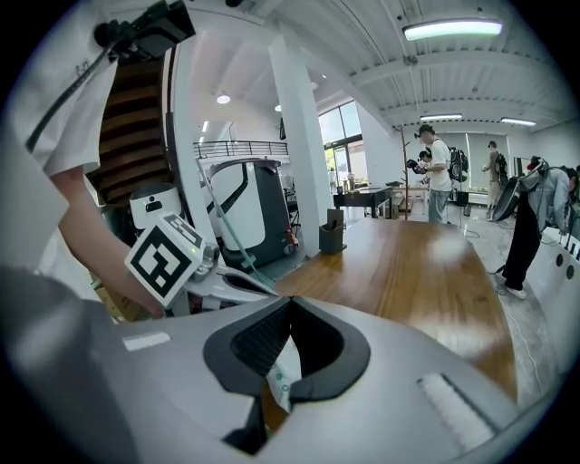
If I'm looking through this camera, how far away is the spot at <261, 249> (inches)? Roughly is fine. 50 inches
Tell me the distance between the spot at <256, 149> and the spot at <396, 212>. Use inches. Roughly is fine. 247 inches
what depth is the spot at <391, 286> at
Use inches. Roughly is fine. 11 inches
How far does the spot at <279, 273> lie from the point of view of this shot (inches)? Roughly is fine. 46 inches
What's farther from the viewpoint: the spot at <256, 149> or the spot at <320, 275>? The spot at <256, 149>
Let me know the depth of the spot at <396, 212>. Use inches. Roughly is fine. 107 inches
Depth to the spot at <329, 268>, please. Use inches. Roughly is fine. 17 inches
